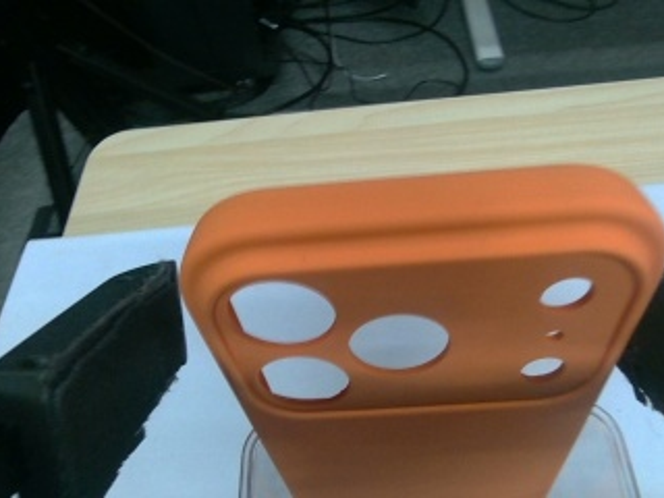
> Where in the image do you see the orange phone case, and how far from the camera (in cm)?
(420,250), 5.4 cm
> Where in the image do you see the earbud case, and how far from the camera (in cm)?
no earbud case in this image
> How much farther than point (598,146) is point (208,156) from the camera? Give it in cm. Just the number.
4.3
